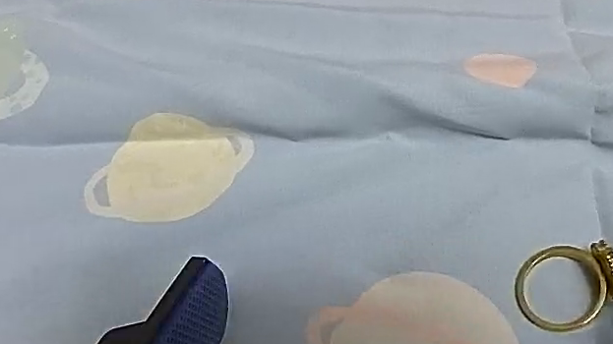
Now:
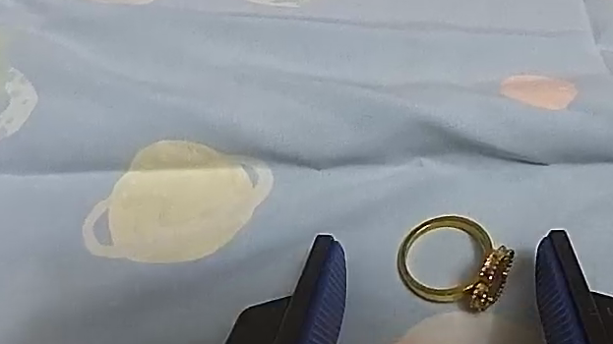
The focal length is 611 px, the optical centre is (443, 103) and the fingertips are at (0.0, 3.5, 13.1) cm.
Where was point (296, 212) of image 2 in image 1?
[269, 181]
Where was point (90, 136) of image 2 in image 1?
[94, 110]
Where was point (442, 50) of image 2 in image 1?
[415, 33]
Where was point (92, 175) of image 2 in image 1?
[96, 145]
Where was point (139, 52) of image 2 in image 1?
[141, 37]
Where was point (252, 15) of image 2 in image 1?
[244, 1]
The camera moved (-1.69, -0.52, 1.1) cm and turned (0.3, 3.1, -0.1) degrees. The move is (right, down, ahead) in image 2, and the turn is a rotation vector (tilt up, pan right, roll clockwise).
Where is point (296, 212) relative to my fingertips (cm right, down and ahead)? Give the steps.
In image 1: (269, 181)
Lens distortion: small
Without the rotation = (269, 181) rotated by (-0.3, -3.1, 0.1) degrees = (232, 185)
Disparity in x = 232 − 296 = -64 px
Pixels from centre = 232 − 443 = -211 px
Depth = (focal length × move right − pixels from centre × move ahead) / disparity = (611 × (-1.69) − (-211) × 1.1) / (-64) = (-1032.59 − (-232.1)) / (-64) = -800.49 / (-64) = 12.5 cm
Right of the camera = (x − centre x) × depth / focal length = (296 − 443) × 12.5 / 611 = -3.0 cm
Down from the camera = (y − centre y) × depth / focal length = (212 − 103) × 12.5 / 611 = 2.2 cm
From the fingertips = (right, down, depth) − fingertips = (-3.0, 2.2, 12.5) − (0.0, 3.5, 13.1) = (-3.0, -1.3, -0.6) cm
Is that point where the fingertips would close? maybe
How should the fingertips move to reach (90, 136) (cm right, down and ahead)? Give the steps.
In image 1: (94, 110)
Lens distortion: too large to triangulate
Estimated depth ≈ 13.3 cm
Right of the camera ≈ -8.7 cm
Down from the camera ≈ 0.8 cm
From the fingertips = (right, down, depth) − fingertips = (-8.7, 0.8, 13.3) − (0.0, 3.5, 13.1) = (-8.7, -2.7, 0.2) cm
Is that point where the fingertips would close? no
